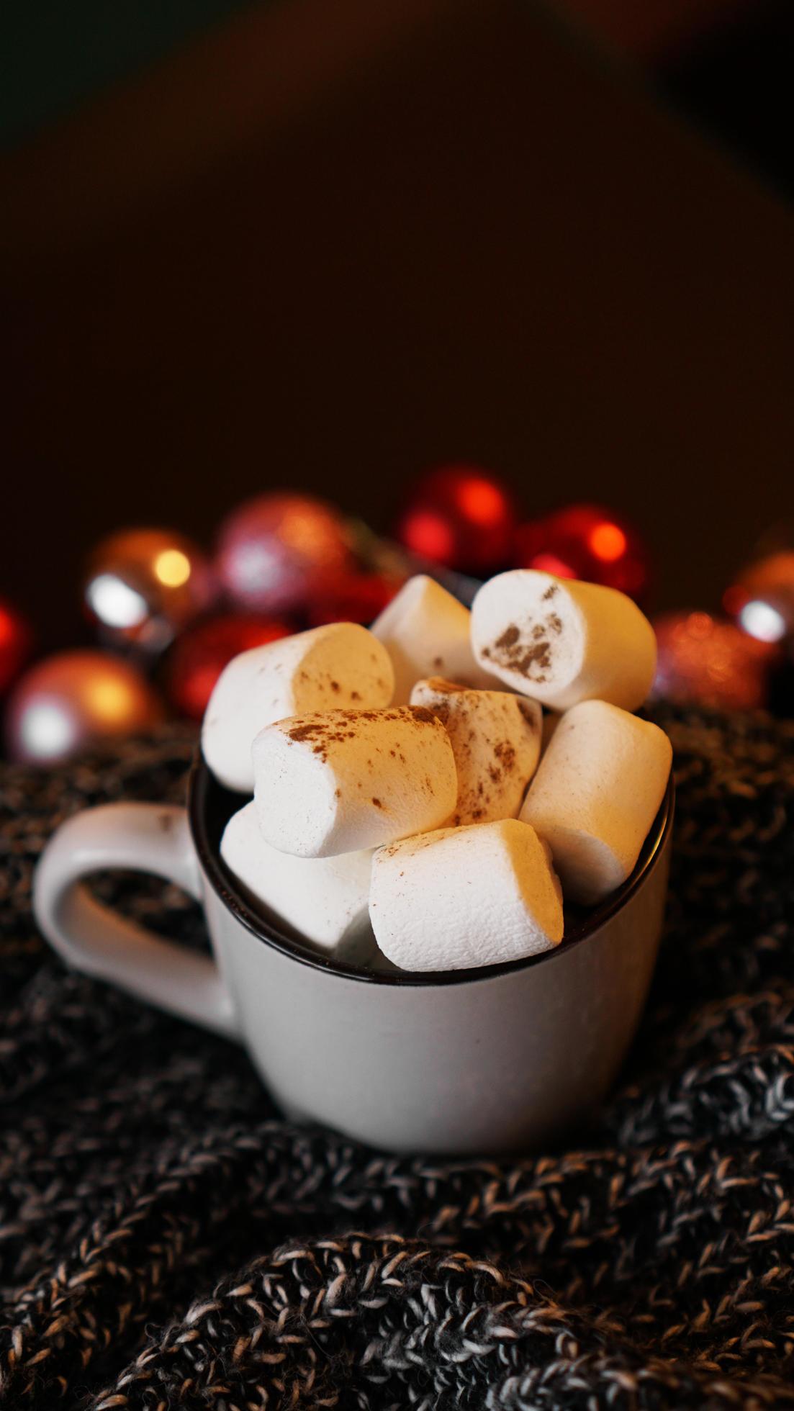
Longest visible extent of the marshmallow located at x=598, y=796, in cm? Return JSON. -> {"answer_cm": 3.4}
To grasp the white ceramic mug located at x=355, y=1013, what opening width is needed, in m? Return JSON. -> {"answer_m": 0.112}
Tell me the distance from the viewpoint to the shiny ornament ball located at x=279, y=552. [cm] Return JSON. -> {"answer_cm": 49.1}
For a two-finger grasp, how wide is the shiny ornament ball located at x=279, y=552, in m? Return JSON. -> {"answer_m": 0.031}
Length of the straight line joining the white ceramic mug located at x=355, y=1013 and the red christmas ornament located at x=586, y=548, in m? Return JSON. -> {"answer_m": 0.161}
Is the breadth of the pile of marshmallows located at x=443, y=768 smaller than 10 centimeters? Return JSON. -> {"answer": true}
